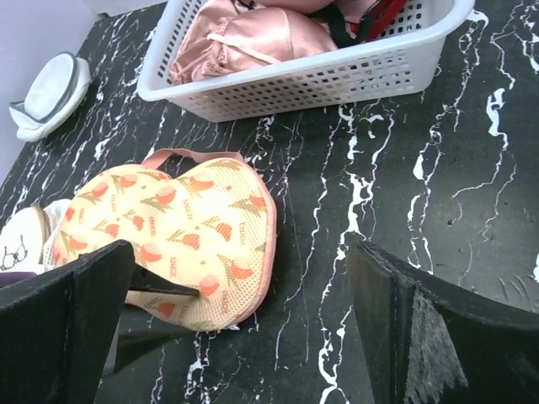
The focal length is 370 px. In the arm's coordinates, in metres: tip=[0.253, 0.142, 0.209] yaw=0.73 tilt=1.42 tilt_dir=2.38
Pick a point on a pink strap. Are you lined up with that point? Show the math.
Pink strap: pixel (168, 151)
Spot straight below the gripper: (357, 329)
Gap right in the image ≈ -0.221 m
Gap up in the image ≈ 0.258 m
Image right, in the arm's axes = (cos(yaw), sin(yaw)) = (cos(0.73), sin(0.73)) = (0.745, 0.667)
Image up, in the arm's axes = (-sin(yaw), cos(yaw)) = (-0.667, 0.745)
Move = gap right × image right + gap up × image up = -0.221 × (0.745, 0.667) + 0.258 × (-0.667, 0.745) = (-0.337, 0.045) m
New position = tip + move = (0.253, 0.142) + (-0.337, 0.045) = (-0.084, 0.187) m
Distance to move = √((-0.337)² + 0.045²) = 0.340 m
Lined up (within 0.02 m)? 0.340 ≥ 0.02, so no
